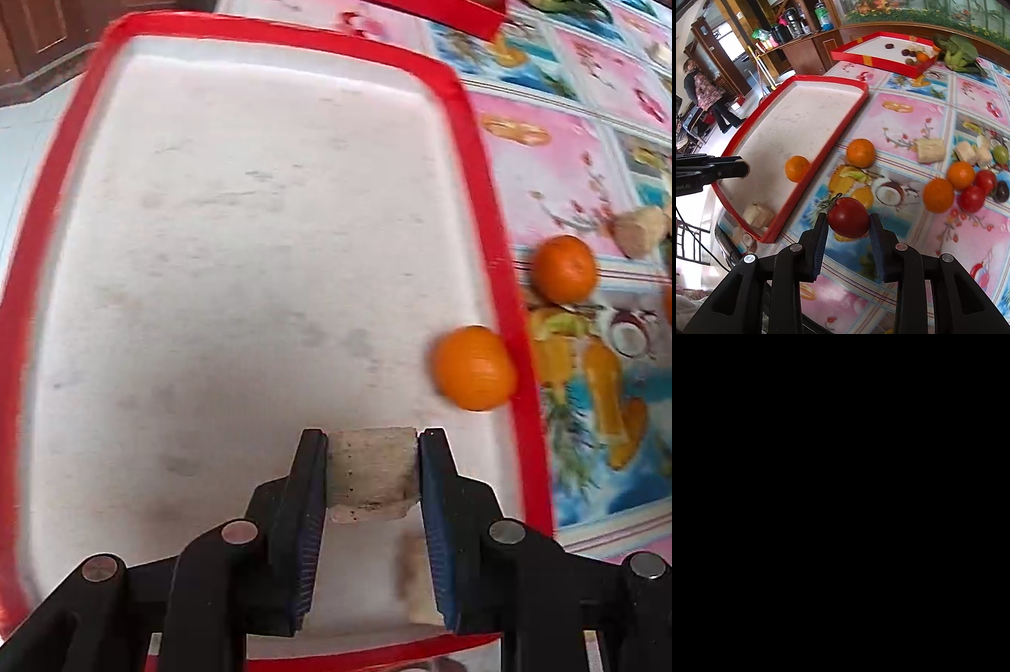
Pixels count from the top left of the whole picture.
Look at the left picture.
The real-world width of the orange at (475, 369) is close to 3.5 centimetres.
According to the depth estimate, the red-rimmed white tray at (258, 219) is 20.1 centimetres from the camera.
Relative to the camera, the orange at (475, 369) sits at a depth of 17.5 centimetres.
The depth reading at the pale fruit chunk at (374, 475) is 11.0 centimetres.
